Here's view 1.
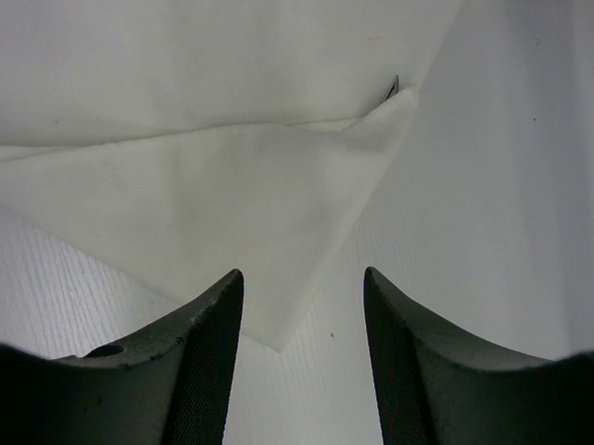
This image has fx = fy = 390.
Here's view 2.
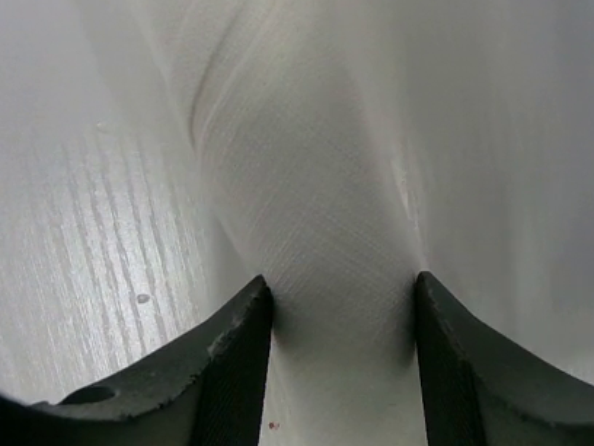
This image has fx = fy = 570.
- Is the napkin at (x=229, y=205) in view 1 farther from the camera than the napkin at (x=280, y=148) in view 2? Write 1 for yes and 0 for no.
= 1
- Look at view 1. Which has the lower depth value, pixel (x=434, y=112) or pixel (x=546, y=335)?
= pixel (x=434, y=112)
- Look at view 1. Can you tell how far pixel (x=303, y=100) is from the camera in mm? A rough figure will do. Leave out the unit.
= 290
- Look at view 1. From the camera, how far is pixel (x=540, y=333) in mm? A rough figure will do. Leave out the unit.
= 405
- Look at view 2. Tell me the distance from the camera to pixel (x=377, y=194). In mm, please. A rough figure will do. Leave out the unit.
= 150
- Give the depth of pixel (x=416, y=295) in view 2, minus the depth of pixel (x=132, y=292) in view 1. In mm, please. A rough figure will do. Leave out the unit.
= -120
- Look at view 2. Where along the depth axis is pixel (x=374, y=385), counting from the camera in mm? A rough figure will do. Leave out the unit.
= 158
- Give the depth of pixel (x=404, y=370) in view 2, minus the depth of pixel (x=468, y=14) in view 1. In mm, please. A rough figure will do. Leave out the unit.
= -183
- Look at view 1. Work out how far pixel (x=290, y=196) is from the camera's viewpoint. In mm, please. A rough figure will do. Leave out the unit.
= 291
